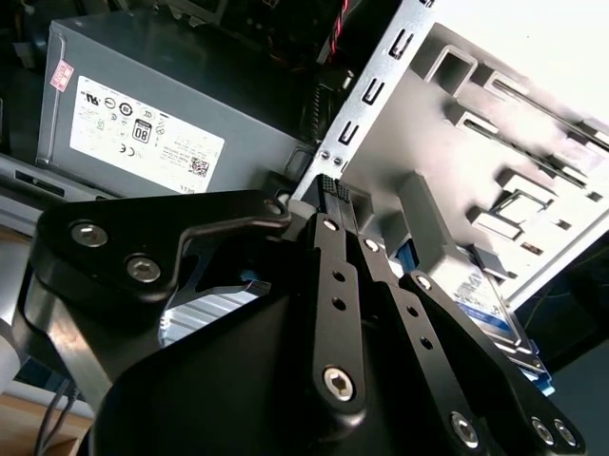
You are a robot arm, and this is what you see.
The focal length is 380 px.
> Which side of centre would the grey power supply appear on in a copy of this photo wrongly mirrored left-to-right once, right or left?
Right.
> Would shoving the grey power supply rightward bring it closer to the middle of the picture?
Yes.
